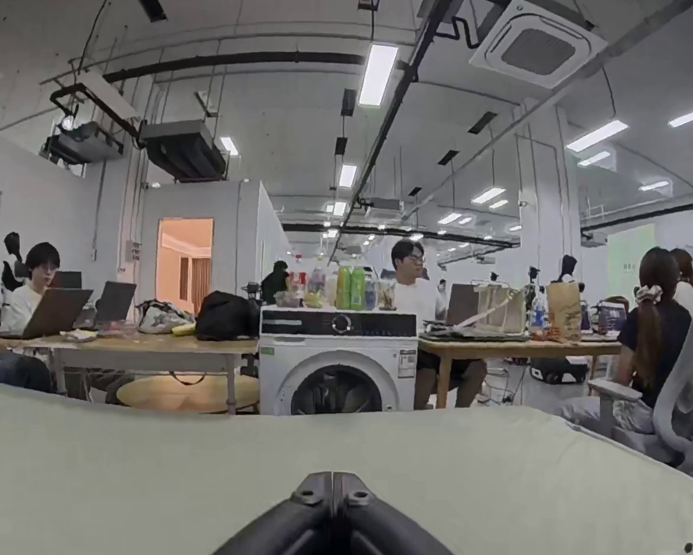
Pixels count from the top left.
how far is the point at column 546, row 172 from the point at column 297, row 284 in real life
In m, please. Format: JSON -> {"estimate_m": 6.43}
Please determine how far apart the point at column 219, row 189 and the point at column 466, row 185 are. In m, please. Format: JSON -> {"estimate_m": 5.87}
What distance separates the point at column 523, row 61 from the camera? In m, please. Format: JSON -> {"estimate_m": 2.66}
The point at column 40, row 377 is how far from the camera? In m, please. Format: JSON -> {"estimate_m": 0.95}
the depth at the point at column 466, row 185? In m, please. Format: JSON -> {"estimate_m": 8.18}
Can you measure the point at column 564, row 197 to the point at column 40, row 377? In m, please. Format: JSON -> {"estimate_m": 7.69}
